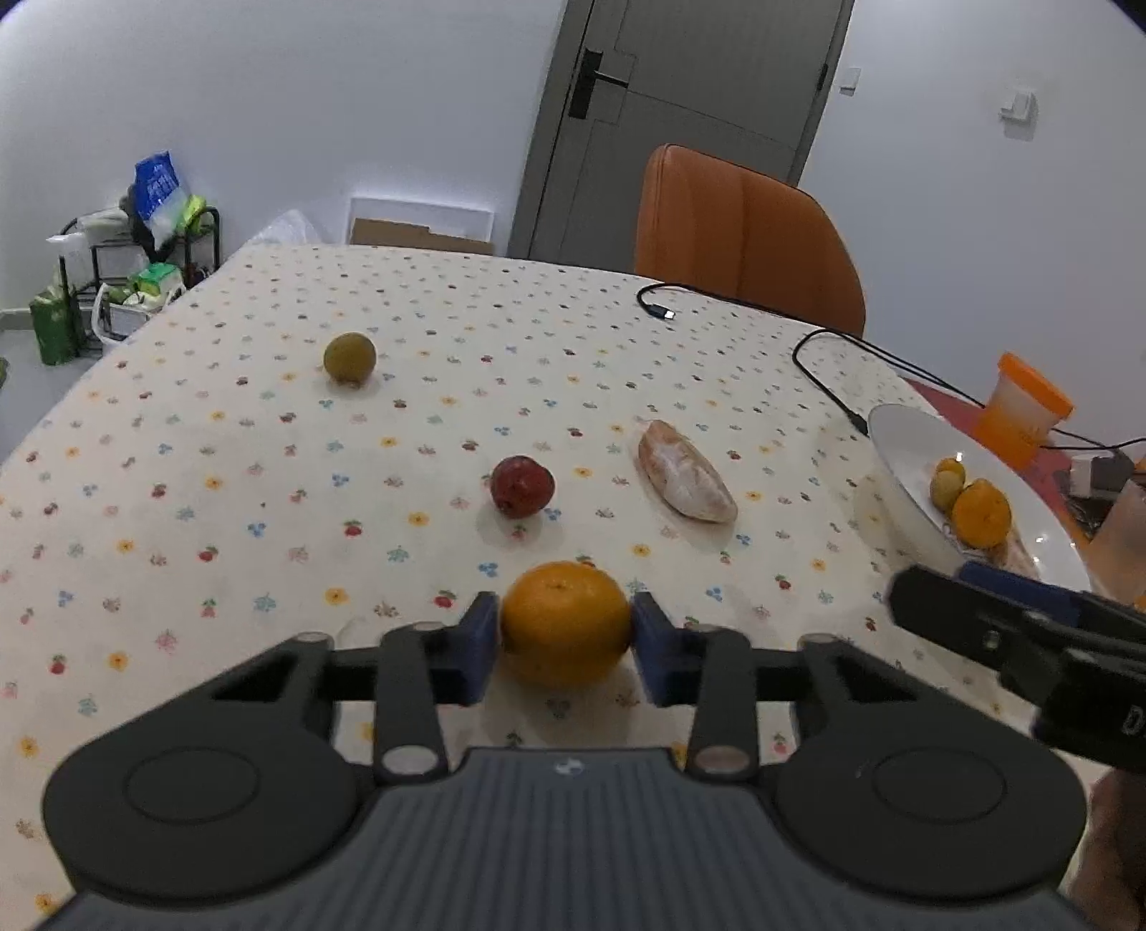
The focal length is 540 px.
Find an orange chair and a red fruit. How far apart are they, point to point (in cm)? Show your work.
Orange chair: pixel (745, 237), depth: about 68.9 cm
Red fruit: pixel (521, 485), depth: about 20.3 cm
Gap in the image plane: about 44.8 cm
Depth gap = 68.9 - 20.3 = 48.6 cm
Total distance = sqrt(gap in the image plane^2 + depth gap^2) = sqrt(44.8^2 + 48.6^2) = 66.1 cm
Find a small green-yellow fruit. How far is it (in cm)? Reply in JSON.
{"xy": [349, 357], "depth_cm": 25.2}
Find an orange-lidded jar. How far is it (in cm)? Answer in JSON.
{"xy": [1025, 416], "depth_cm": 39.1}
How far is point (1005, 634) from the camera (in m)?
0.10
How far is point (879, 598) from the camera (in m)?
0.22
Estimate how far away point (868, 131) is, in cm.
113.6
